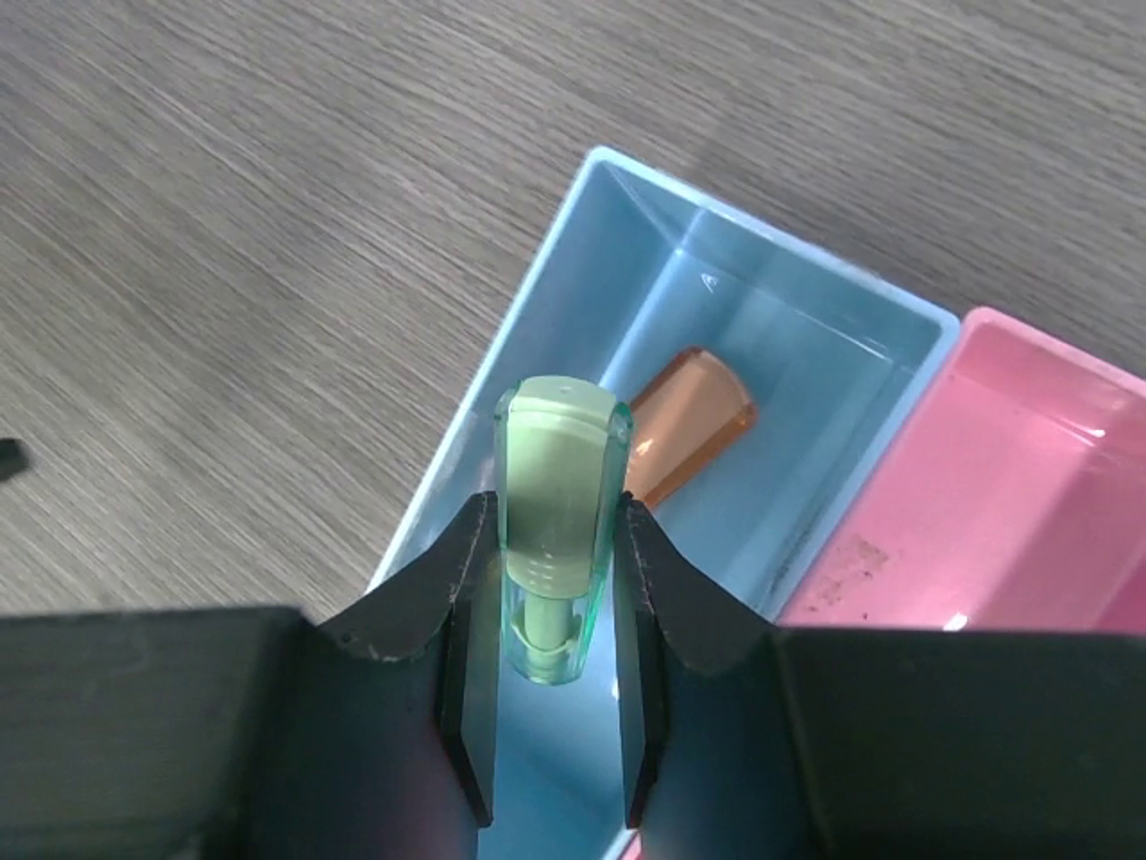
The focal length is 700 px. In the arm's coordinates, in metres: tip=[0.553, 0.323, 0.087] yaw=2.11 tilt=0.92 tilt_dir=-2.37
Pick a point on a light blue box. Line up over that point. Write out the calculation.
Light blue box: at (650, 269)
Spot straight below the gripper: (562, 513)
Gap right in the picture ~ 0.009 m
Gap up in the picture ~ 0.063 m
Picture right, in the arm's axes = (cos(yaw), sin(yaw)) = (cos(2.11), sin(2.11)) = (-0.513, 0.858)
Picture up, in the arm's axes = (-sin(yaw), cos(yaw)) = (-0.858, -0.513)
Move = gap right * picture right + gap up * picture up = 0.009 * (-0.513, 0.858) + 0.063 * (-0.858, -0.513) = (-0.059, -0.025) m
New position = tip + move = (0.553, 0.323) + (-0.059, -0.025) = (0.494, 0.298) m
Length of the move = sqrt((-0.059)**2 + (-0.025)**2) = 0.064 m
Lined up already (within 0.02 m)? 0.064 >= 0.02, so no
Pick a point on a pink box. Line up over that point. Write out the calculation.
Pink box: at (996, 518)
Spot straight below the gripper: (562, 513)
Gap right in the picture ~ 0.097 m
Gap up in the picture ~ -0.003 m
Picture right, in the arm's axes = (cos(yaw), sin(yaw)) = (cos(2.11), sin(2.11)) = (-0.513, 0.858)
Picture up, in the arm's axes = (-sin(yaw), cos(yaw)) = (-0.858, -0.513)
Move = gap right * picture right + gap up * picture up = 0.097 * (-0.513, 0.858) + (-0.003) * (-0.858, -0.513) = (-0.047, 0.085) m
New position = tip + move = (0.553, 0.323) + (-0.047, 0.085) = (0.506, 0.408) m
Length of the move = sqrt((-0.047)**2 + 0.085**2) = 0.097 m
Lined up already (within 0.02 m)? 0.097 >= 0.02, so no
